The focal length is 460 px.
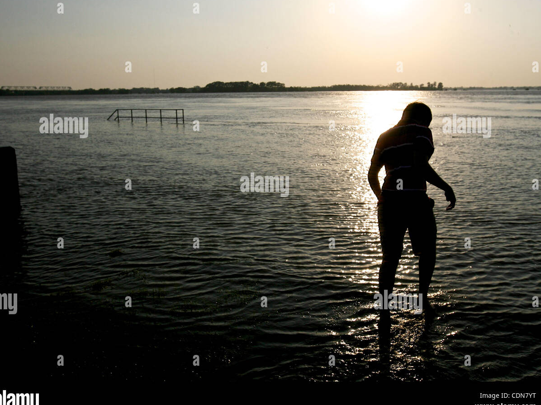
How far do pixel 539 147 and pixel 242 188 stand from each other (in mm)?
18751

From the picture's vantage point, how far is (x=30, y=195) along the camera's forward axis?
43.9 ft

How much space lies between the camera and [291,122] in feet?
160

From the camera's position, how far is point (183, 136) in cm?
3427

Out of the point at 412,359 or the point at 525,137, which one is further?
the point at 525,137

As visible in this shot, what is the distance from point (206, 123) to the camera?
158 ft

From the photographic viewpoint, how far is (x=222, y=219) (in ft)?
34.4

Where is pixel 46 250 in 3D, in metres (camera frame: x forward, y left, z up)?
(8.30, 4.10, -0.88)

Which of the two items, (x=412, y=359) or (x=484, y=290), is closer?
(x=412, y=359)

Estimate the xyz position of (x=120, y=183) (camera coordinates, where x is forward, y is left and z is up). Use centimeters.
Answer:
(1518, 500, 63)

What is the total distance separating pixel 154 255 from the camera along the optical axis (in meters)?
7.98

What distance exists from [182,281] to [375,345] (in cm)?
312

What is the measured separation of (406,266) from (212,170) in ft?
38.2

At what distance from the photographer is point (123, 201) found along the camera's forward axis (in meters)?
12.5

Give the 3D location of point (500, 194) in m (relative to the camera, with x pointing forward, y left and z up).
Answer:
(13.02, -6.50, 0.22)

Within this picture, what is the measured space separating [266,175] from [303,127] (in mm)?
26713

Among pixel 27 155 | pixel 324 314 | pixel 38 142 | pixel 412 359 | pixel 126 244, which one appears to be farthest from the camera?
pixel 38 142

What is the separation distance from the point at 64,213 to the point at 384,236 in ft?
28.6

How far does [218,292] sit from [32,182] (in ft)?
38.9

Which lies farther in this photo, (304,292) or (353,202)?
(353,202)

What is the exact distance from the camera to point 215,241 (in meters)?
8.79

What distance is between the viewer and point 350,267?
23.9ft

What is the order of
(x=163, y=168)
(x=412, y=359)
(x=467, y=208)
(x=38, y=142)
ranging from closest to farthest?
(x=412, y=359), (x=467, y=208), (x=163, y=168), (x=38, y=142)
